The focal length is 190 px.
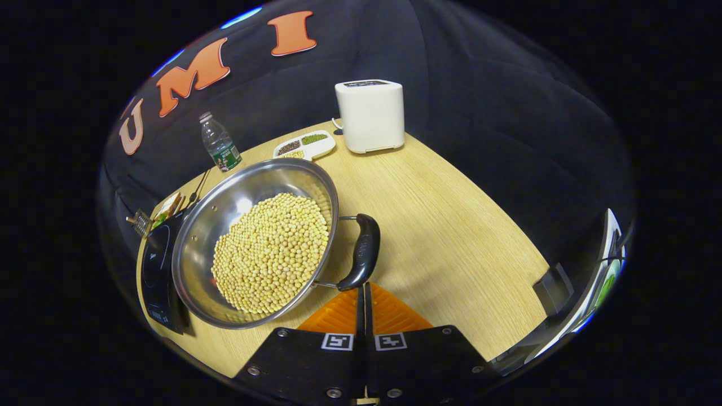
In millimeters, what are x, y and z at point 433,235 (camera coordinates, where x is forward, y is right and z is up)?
(195, 85, -36)

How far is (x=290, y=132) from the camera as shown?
0.584 m

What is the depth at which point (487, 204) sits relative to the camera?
0.690 feet

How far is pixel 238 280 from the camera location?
6.80 inches

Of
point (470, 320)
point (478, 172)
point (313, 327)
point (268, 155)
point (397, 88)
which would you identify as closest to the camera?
point (313, 327)

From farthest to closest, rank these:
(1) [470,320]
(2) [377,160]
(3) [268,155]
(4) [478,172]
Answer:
(4) [478,172] > (3) [268,155] > (2) [377,160] > (1) [470,320]

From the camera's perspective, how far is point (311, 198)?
25.1 centimetres

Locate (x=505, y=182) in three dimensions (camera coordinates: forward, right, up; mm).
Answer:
(480, 510, 102)

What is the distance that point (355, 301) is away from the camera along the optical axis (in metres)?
0.107

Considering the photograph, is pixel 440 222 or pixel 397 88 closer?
pixel 440 222

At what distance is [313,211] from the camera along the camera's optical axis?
23.5cm

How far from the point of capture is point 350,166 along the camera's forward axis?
32.1 cm

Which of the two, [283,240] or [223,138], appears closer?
[283,240]

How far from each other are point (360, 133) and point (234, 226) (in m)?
0.281

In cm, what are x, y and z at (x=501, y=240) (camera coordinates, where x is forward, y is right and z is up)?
(16.8, 17.3, -4.5)

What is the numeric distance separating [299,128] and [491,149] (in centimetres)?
69.9

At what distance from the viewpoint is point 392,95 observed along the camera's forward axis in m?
0.244

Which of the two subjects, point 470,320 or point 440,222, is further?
point 440,222

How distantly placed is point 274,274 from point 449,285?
7.42 inches

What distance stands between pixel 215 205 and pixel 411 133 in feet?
2.494

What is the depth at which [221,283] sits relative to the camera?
6.60 inches

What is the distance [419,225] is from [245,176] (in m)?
0.282

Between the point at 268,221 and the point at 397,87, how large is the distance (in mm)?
320
